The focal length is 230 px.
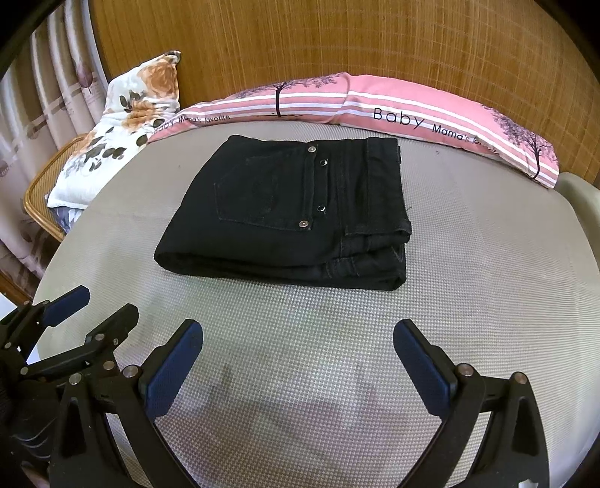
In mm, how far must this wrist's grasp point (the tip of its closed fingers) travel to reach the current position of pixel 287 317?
75

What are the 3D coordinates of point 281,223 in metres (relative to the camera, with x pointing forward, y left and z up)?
(0.227, 0.017, 0.031)

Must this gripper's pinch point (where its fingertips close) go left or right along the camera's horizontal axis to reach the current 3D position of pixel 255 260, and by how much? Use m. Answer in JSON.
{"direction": "left", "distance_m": 0.039}

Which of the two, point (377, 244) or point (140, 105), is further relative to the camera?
point (140, 105)

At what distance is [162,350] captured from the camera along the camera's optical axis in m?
0.08

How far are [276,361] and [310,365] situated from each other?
0.094ft

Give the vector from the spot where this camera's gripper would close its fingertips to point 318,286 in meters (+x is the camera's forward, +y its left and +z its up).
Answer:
(0.081, -0.017, 0.007)

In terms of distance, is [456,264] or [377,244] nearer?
[377,244]

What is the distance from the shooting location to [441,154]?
336 millimetres

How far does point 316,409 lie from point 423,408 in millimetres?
90

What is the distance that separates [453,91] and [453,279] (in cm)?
50.2

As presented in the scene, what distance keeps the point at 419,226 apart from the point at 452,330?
0.414ft

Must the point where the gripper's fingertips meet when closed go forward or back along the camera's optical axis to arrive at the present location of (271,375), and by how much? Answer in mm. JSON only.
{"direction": "forward", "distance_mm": 42}

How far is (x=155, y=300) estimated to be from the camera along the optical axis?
0.715ft

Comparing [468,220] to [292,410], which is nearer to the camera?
[292,410]

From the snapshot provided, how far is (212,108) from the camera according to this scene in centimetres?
43.3

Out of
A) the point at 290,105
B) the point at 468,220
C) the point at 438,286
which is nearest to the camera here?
the point at 438,286

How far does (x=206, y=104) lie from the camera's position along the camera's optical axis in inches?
17.32

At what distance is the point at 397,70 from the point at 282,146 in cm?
40.8

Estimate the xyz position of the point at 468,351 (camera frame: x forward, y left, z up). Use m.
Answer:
(0.159, -0.158, -0.091)

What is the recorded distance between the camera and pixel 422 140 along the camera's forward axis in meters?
0.36

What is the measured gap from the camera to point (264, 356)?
0.595 feet

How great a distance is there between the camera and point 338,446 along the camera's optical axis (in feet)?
0.43

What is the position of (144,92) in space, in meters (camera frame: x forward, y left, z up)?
(0.484, 0.509, 0.531)

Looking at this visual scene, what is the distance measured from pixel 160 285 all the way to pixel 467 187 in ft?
1.48

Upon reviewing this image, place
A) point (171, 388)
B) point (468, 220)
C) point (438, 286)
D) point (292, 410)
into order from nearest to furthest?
point (171, 388)
point (292, 410)
point (438, 286)
point (468, 220)

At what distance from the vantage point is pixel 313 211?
23.1cm
